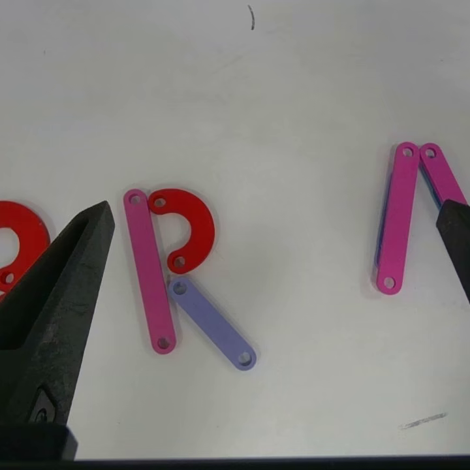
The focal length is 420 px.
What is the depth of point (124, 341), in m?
0.314
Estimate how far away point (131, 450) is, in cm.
29.7
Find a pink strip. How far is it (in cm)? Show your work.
Location: (138, 217)
Endpoints: (133, 189), (165, 353)
Span in the image = √((165 - 133)² + (353 - 189)²) = 167 px
Real span ≈ 13.1 cm
Depth = focal length × real span / span in the image = 420 × 13.1 / 167 = 32.9 cm
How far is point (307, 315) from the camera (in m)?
0.329
